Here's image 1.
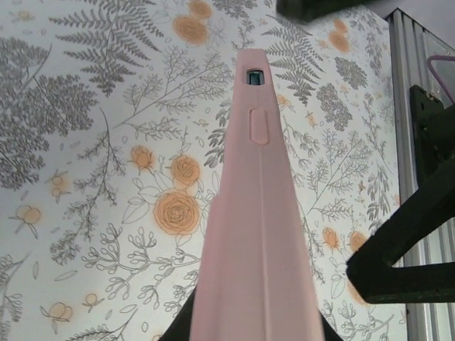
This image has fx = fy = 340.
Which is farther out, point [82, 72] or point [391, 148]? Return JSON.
{"answer": "point [391, 148]"}
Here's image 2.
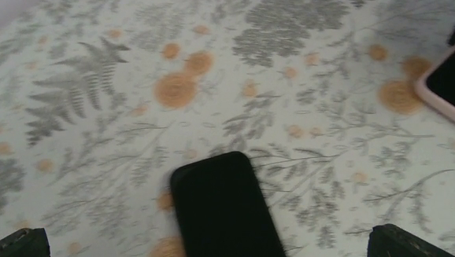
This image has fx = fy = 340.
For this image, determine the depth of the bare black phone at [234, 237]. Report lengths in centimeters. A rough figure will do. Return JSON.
{"answer_cm": 27}
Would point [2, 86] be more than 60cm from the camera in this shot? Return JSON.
{"answer": false}
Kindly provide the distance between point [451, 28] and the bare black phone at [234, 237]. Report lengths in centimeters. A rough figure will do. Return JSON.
{"answer_cm": 31}
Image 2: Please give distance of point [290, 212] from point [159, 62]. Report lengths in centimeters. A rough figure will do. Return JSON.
{"answer_cm": 21}
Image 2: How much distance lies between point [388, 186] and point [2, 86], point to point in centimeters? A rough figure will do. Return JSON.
{"answer_cm": 42}
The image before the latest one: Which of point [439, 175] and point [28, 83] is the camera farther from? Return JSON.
{"answer": "point [28, 83]"}
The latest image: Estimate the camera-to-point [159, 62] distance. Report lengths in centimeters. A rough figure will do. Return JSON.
{"answer_cm": 38}
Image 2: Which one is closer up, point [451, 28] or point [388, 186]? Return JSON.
{"answer": "point [388, 186]"}
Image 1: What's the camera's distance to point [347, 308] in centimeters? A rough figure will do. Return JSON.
{"answer_cm": 32}
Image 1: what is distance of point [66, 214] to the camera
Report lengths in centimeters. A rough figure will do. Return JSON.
{"answer_cm": 25}
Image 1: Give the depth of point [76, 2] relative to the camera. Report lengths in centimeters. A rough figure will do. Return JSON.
{"answer_cm": 32}
